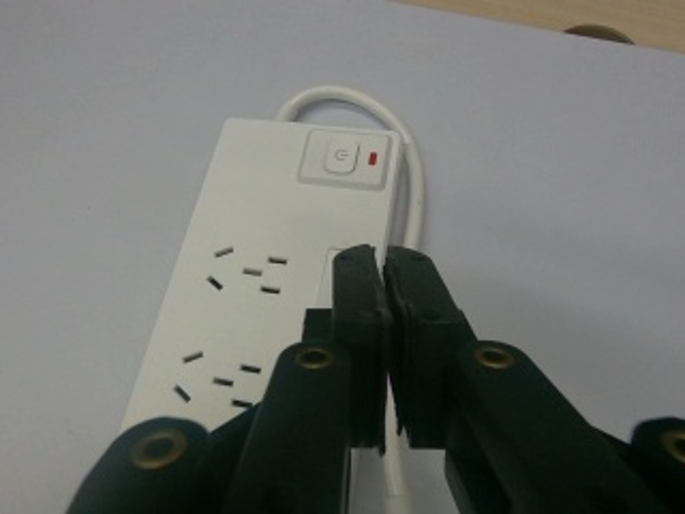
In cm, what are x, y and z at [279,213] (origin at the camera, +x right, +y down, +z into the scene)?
(-2.7, -1.9, 19.6)

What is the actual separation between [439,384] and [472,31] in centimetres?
24.1

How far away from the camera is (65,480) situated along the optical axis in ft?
0.602

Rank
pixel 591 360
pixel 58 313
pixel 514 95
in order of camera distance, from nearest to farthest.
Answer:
pixel 591 360
pixel 58 313
pixel 514 95

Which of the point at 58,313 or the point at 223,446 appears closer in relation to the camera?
the point at 223,446

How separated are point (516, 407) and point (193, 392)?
0.444 feet

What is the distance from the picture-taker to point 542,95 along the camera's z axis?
236 millimetres

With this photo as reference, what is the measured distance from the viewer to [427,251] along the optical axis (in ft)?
0.683

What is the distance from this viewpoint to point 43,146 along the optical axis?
257 millimetres

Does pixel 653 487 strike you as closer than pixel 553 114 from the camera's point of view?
Yes

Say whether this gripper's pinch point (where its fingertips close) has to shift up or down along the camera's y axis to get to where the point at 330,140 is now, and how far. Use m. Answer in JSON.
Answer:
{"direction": "up", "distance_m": 0.058}

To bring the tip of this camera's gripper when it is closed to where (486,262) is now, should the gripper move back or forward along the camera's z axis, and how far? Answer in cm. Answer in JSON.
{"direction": "forward", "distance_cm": 9.1}

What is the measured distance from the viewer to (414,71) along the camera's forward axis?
0.251 m

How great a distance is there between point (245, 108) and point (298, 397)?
22.1 cm

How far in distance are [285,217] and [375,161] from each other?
4.5 cm

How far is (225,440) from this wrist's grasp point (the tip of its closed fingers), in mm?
58

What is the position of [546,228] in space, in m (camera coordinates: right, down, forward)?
(0.091, -0.013, 0.208)

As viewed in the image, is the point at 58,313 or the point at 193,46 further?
the point at 193,46

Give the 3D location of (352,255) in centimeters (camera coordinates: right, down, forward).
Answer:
(0.2, 0.0, 10.3)

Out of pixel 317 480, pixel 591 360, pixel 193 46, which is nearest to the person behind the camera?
pixel 317 480

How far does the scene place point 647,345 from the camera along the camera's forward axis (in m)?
0.184

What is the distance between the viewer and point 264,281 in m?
0.184

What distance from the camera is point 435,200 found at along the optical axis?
0.218 meters

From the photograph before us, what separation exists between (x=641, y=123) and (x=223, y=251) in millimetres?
205

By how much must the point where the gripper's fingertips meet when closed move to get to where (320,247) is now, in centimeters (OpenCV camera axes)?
(-1.7, -1.0, 7.5)

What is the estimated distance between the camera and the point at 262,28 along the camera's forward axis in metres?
0.278

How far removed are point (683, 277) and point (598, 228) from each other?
3.8cm
